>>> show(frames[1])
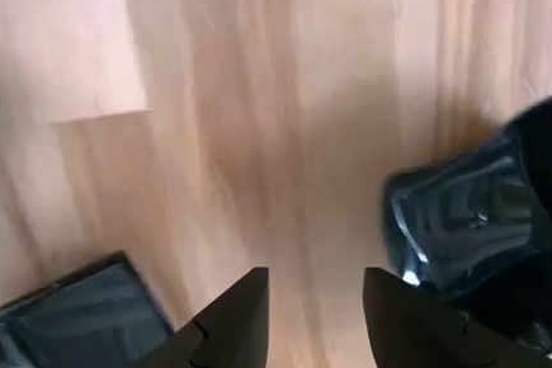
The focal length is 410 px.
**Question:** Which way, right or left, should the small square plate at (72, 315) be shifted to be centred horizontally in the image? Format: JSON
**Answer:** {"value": "right"}

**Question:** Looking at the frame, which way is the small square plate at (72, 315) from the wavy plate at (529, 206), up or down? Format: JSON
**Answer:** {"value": "down"}

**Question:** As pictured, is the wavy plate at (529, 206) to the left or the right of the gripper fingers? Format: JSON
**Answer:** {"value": "right"}

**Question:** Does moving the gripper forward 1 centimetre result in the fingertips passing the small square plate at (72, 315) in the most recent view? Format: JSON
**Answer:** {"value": false}

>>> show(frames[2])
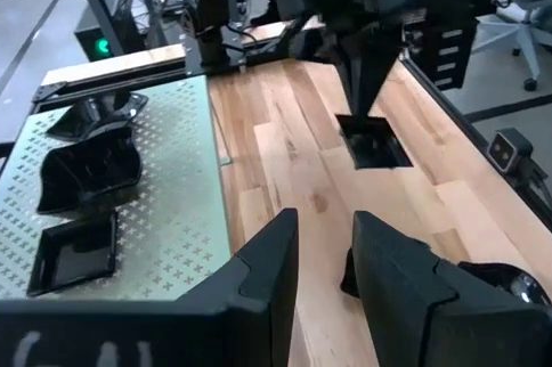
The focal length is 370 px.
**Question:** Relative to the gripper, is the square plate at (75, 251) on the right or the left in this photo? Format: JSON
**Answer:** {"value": "left"}

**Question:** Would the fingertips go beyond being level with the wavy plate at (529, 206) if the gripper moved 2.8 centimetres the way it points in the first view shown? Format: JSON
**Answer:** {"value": false}

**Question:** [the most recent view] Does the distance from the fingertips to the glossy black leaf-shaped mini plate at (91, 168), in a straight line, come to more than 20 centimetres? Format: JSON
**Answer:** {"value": true}

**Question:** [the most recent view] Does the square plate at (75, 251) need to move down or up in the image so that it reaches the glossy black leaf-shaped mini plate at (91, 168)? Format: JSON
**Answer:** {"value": "up"}

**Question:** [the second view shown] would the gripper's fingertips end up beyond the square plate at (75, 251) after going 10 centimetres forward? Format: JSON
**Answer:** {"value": false}

